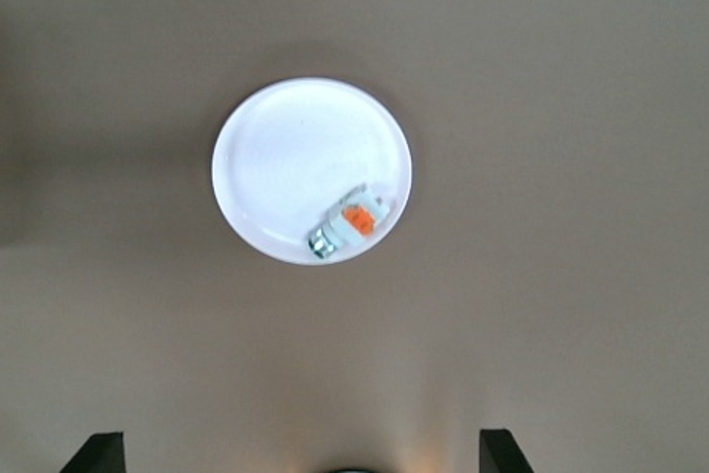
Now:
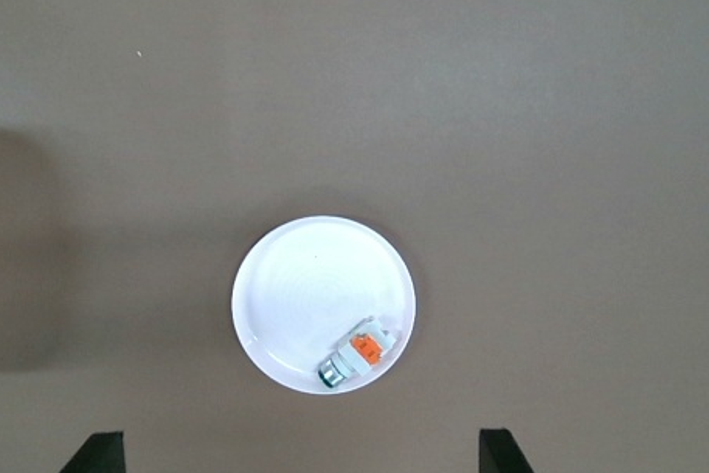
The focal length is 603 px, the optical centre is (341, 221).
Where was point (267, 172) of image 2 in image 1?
[241, 25]
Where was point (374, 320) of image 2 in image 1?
[367, 189]
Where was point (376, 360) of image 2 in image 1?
[369, 231]
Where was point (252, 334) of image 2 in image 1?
[236, 206]
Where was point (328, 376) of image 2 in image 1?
[318, 246]
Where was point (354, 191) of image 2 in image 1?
[344, 46]
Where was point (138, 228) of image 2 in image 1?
[97, 94]
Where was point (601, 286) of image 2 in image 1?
[612, 148]
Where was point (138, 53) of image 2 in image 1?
out of view
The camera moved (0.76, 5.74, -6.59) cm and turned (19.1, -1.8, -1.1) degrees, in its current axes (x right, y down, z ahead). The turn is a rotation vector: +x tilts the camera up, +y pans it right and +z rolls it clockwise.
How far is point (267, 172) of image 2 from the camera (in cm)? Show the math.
Same point in image 1: (241, 25)
Lens distortion: small
Corrected for the turn = (241, 25) rotated by (-19.1, 1.8, 1.1) degrees = (267, 231)
Parallax in y = 231 - 172 = 59 px
Pixels from centre = 231 - 221 = 10 px
Depth = (focal length * move down - pixels from centre * move ahead) / parallax = (603 * 5.74 - 10 * (-6.59)) / 59 = (3461.22 - (-65.9)) / 59 = 3527.12 / 59 = 59.8 cm
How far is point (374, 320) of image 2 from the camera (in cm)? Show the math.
Same point in image 1: (367, 189)
Lens distortion: small
Corrected for the turn = (367, 189) rotated by (-19.1, 1.8, 1.1) degrees = (386, 395)
Parallax in y = 395 - 320 = 75 px
Pixels from centre = 395 - 221 = 174 px
Depth = (focal length * move down - pixels from centre * move ahead) / parallax = (603 * 5.74 - 174 * (-6.59)) / 75 = (3461.22 - (-1146.66)) / 75 = 4607.88 / 75 = 61.4 cm
